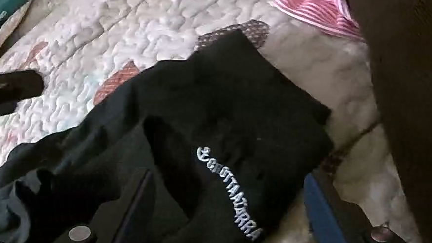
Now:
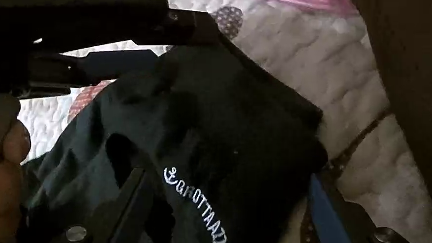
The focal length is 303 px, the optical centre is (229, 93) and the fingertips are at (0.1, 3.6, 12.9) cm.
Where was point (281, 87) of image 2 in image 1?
[298, 92]
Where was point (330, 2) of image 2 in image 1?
[344, 29]
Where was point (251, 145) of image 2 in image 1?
[271, 136]
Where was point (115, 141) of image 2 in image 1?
[151, 122]
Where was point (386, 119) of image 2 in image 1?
[378, 126]
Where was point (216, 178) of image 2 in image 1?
[241, 158]
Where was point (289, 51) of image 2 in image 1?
[307, 64]
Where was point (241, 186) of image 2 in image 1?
[261, 166]
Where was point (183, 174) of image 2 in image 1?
[214, 153]
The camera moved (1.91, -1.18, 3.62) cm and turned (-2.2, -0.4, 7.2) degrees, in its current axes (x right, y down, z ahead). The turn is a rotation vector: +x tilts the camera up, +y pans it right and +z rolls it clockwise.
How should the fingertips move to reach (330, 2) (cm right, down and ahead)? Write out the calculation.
In image 1: (344, 29)
Lens distortion: too large to triangulate
Depth by eye ≈ 18.5 cm
Right of the camera ≈ 6.7 cm
Down from the camera ≈ -6.0 cm
Offset = (right, down, depth) - fingertips = (6.7, -6.0, 18.5) - (0.1, 3.6, 12.9) = (6.6, -9.6, 5.6) cm
Between the fingers? no
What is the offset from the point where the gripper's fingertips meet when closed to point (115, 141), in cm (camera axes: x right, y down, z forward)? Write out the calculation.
In image 1: (151, 122)
Lens distortion: too large to triangulate
Depth by eye ≈ 17.5 cm
Right of the camera ≈ -6.9 cm
Down from the camera ≈ 2.9 cm
Offset = (right, down, depth) - fingertips = (-6.9, 2.9, 17.5) - (0.1, 3.6, 12.9) = (-7.0, -0.7, 4.6) cm
Between the fingers? no
